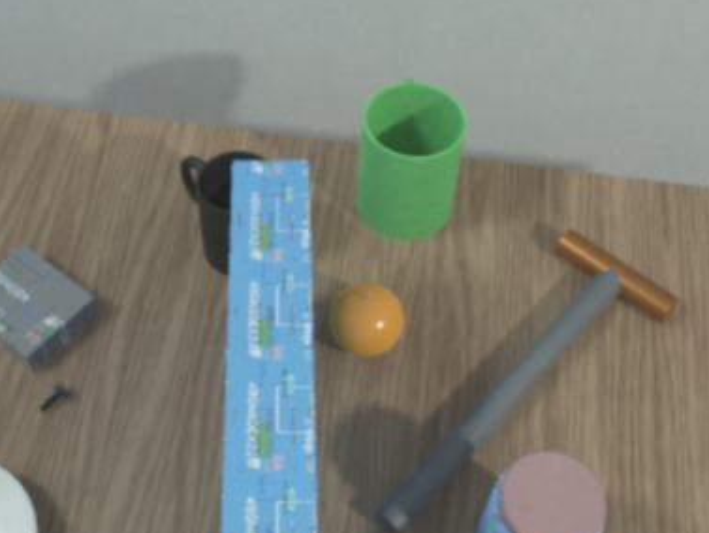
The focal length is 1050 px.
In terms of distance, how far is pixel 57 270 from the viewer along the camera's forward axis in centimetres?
87.5

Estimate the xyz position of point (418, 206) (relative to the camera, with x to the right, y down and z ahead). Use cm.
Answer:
(5.5, -5.2, 90.4)

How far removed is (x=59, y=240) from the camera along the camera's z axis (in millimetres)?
926

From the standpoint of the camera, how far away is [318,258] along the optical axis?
92.8 cm

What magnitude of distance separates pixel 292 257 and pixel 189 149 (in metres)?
0.346

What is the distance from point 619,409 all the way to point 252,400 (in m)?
0.362

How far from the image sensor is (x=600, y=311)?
0.891 meters

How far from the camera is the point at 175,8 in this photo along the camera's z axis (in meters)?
1.137

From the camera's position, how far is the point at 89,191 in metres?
0.960

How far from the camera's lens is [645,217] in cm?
97.2

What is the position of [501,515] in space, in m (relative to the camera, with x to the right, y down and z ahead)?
(0.097, 0.164, 0.692)

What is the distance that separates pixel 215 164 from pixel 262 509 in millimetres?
374

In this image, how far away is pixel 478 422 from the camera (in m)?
0.813

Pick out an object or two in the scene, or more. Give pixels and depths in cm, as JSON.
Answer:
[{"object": "mug", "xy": [409, 183], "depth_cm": 87.9}, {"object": "box", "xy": [29, 307], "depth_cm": 85.2}]
